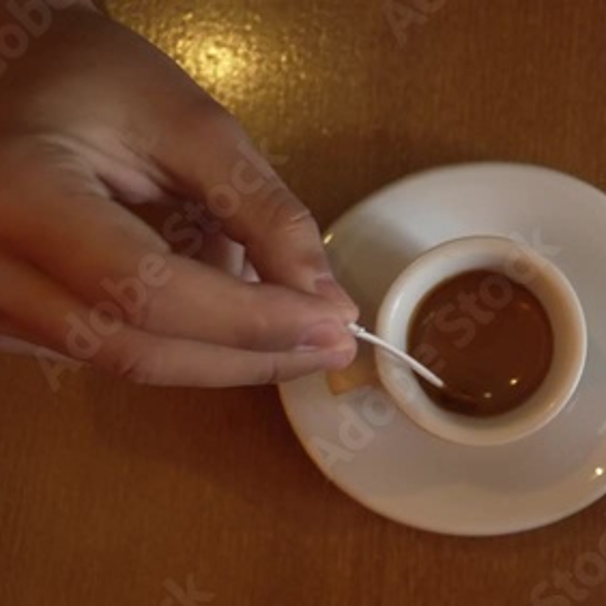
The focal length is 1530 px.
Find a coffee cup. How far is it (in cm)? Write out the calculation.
Position in the image: (493, 349)
Endpoints: (396, 280), (572, 392)
Span in the image = √((572 - 396)² + (392 - 280)²) = 209 px
Actual span ≈ 6.1 cm
Depth = focal length · actual span / span in the image = 1530 · 6.1 / 209 = 44.7 cm
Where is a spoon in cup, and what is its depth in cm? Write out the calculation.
Position in the image: (396, 353)
Endpoints: (347, 325), (443, 385)
Span in the image = √((443 - 347)² + (385 - 325)²) = 113 px
Actual span ≈ 3.2 cm
Depth = focal length · actual span / span in the image = 1530 · 3.2 / 113 = 43.3 cm
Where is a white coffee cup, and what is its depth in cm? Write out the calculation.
Position in the image: (518, 273)
Endpoints: (458, 239), (510, 441)
Span in the image = √((510 - 458)² + (441 - 239)²) = 209 px
Actual span ≈ 6.1 cm
Depth = focal length · actual span / span in the image = 1530 · 6.1 / 209 = 44.7 cm
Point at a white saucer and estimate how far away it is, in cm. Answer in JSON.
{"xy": [598, 400], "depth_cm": 46.6}
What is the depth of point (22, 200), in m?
0.39
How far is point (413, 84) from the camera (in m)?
0.48
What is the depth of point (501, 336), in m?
0.47
